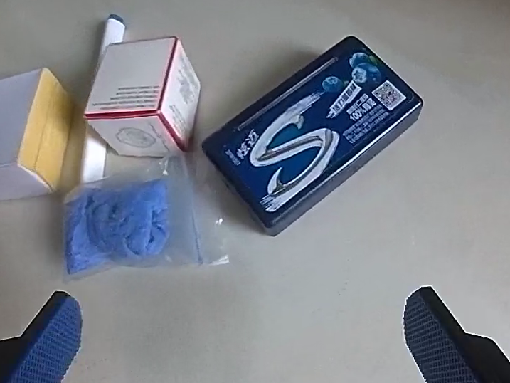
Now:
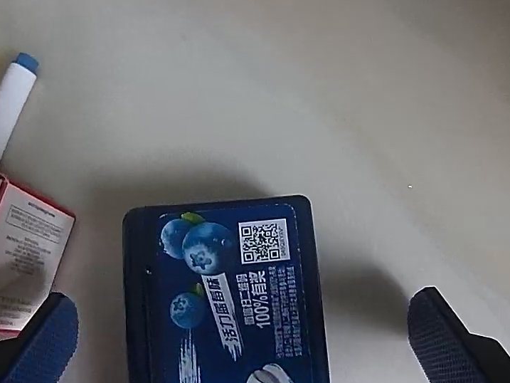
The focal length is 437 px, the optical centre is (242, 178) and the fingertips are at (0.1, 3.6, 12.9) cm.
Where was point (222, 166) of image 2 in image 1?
[281, 42]
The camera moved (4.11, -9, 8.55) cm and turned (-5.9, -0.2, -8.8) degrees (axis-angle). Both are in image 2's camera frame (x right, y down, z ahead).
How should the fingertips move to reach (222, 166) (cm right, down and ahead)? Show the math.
Match in image 1: (281, 42)
Lens distortion: small
With the camera's turn undone = (281, 42) rotated by (5.9, 0.2, 8.8) degrees = (309, -1)
Shift in y = -1 - 166 = -167 px
Pixels from centre = -1 - 178 = -179 px
Depth = (focal length * move down - pixels from centre * move ahead) / shift = (437 * (-9) - (-179) * 8.55) / (-167) = (-3933 - (-1530.45)) / (-167) = -2402.55 / (-167) = 14.4 cm
Right of the camera = (x - centre x) * depth / focal length = (222 - 242) * 14.4 / 437 = -0.7 cm
Down from the camera = (y - centre y) * depth / focal length = (166 - 178) * 14.4 / 437 = -0.4 cm
From the fingertips = (right, down, depth) - fingertips = (-0.7, -0.4, 14.4) - (0.1, 3.6, 12.9) = (-0.8, -4.0, 1.5) cm
Between the fingers? no
